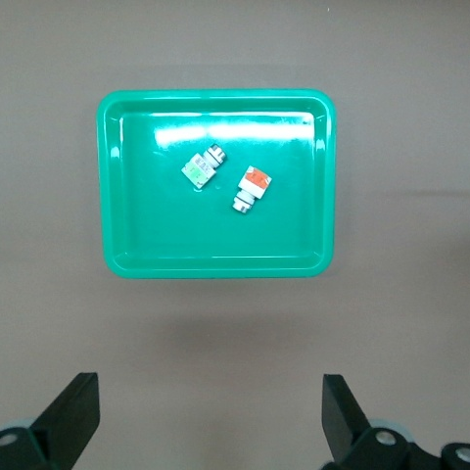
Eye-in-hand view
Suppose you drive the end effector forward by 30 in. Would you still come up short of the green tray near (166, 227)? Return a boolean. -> false
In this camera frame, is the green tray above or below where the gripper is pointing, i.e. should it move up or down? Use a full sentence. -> In the wrist camera frame, the gripper points at the green tray by going up.
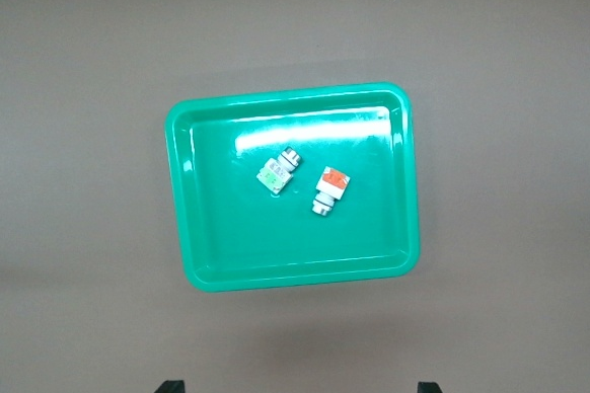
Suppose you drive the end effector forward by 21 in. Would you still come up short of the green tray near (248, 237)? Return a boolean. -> false
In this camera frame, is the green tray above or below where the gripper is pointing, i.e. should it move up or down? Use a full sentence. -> In the wrist camera frame, the gripper points at the green tray by going up.
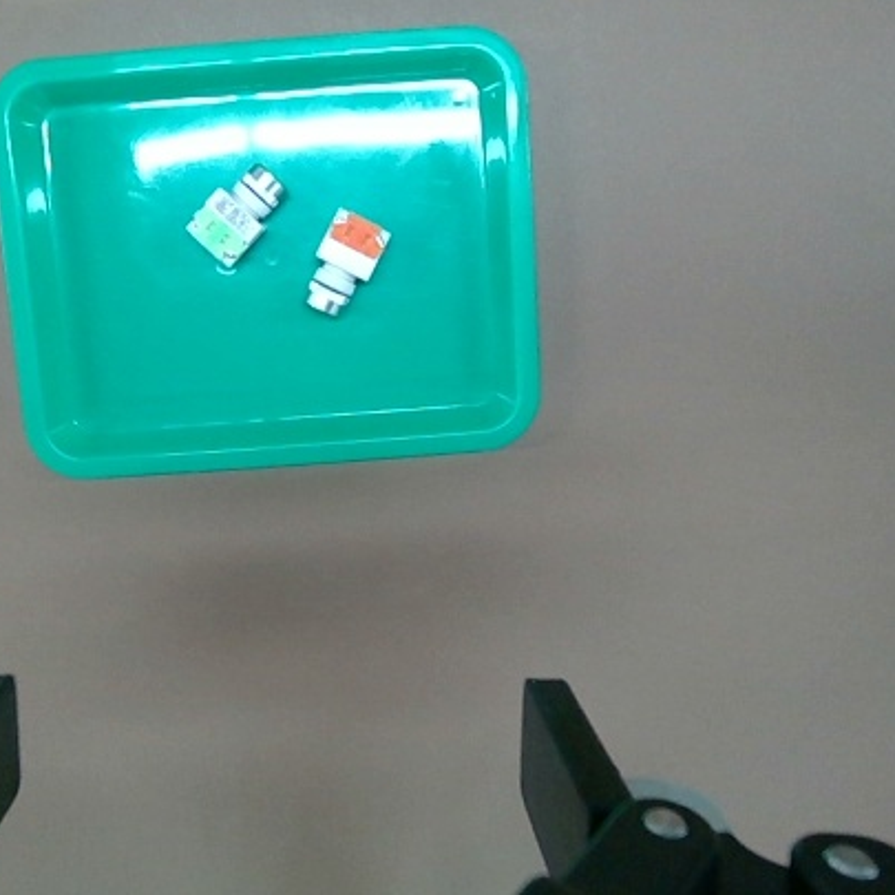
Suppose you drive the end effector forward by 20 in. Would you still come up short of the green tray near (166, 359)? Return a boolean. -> false
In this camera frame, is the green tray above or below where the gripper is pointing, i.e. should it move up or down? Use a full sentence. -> In the wrist camera frame, the gripper points at the green tray by going up.
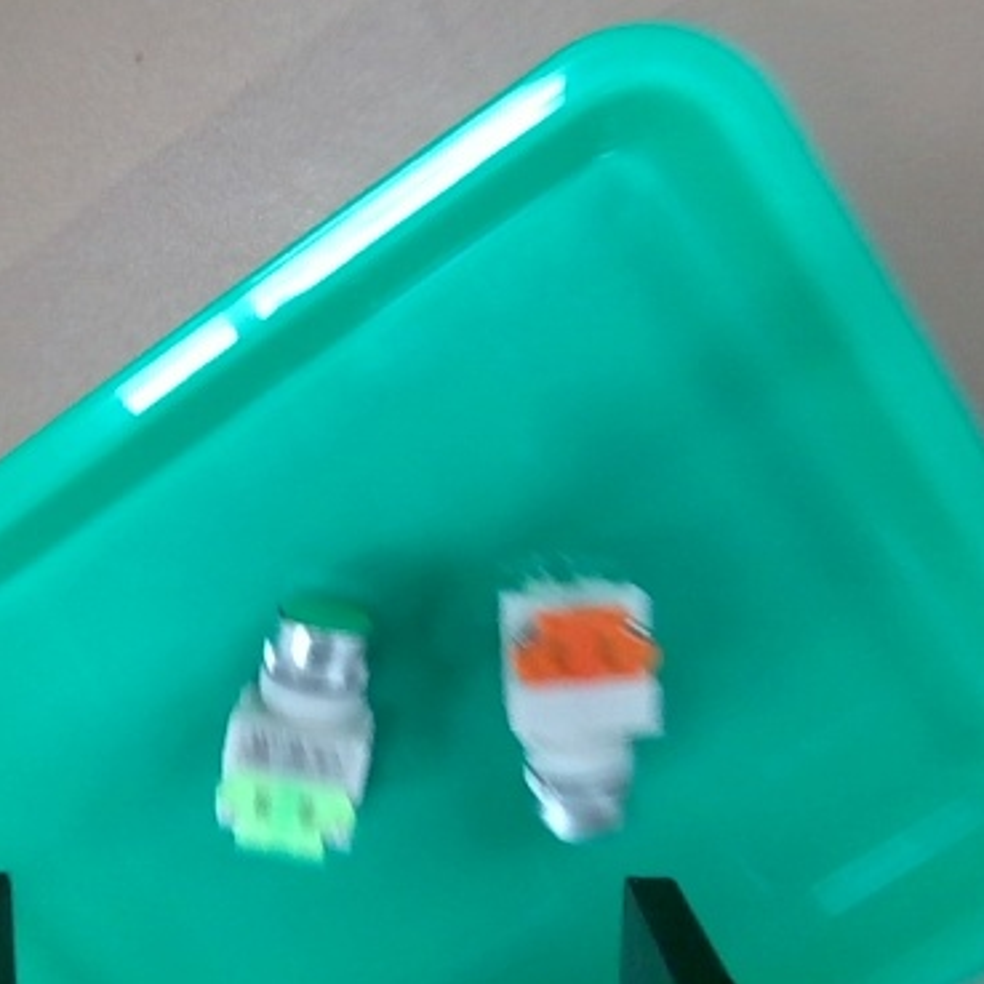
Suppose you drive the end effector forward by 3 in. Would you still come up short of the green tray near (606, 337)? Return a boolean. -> true
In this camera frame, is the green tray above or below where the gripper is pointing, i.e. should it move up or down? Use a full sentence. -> In the wrist camera frame, the gripper points at the green tray by going up.
